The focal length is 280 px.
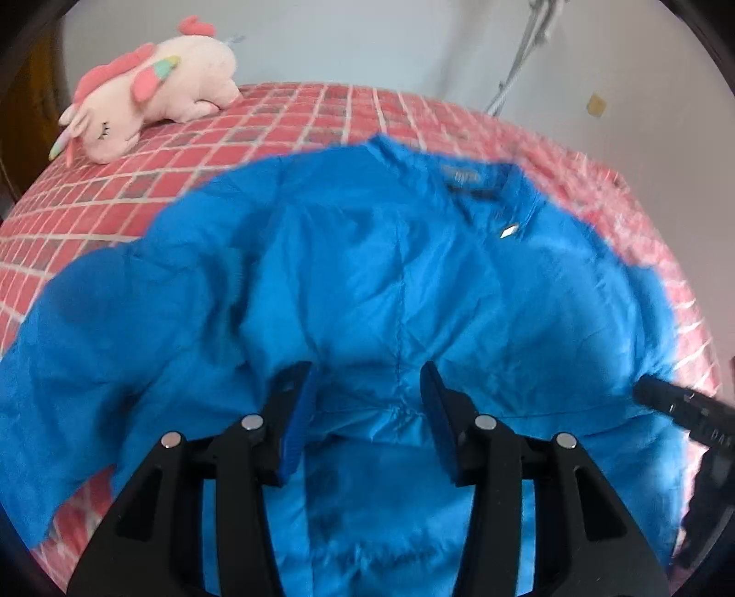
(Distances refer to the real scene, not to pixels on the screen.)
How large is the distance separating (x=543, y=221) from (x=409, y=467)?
25.8cm

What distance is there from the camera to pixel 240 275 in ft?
0.452

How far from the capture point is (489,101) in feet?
2.585

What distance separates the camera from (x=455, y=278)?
0.516ft

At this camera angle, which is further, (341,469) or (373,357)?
(373,357)

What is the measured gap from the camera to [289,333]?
0.113 meters

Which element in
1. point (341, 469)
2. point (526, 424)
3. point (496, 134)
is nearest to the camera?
point (341, 469)

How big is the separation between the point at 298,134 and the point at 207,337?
271 millimetres

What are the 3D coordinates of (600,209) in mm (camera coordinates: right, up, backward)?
(412, 163, -348)

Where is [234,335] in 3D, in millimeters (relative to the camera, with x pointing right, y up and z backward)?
(-62, -16, -122)

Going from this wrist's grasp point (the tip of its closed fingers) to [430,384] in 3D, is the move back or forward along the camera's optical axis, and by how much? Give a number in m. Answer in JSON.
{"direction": "back", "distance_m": 0.028}

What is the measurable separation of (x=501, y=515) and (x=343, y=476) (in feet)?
0.243

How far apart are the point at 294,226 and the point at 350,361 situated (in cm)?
7.2

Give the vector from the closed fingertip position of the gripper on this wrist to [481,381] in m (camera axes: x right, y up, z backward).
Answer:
(0.059, -0.006, -0.002)

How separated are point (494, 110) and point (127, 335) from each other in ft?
3.072

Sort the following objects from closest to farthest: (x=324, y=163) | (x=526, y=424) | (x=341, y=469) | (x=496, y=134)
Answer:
(x=341, y=469)
(x=526, y=424)
(x=324, y=163)
(x=496, y=134)

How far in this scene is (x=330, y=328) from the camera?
0.123m

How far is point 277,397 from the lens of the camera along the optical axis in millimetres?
88

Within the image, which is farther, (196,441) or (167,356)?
(167,356)

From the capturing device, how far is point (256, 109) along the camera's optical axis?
1.079ft

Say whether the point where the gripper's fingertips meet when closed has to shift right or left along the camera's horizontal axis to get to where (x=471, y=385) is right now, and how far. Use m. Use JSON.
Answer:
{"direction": "right", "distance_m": 0.053}

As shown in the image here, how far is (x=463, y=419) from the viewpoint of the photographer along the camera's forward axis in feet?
0.261

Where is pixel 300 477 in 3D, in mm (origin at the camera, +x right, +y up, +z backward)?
(-27, -72, -97)

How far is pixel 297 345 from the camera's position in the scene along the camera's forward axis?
11.3 cm

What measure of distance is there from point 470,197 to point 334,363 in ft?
0.659

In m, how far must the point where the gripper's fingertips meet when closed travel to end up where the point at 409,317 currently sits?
0.035

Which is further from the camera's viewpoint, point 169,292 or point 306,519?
point 169,292
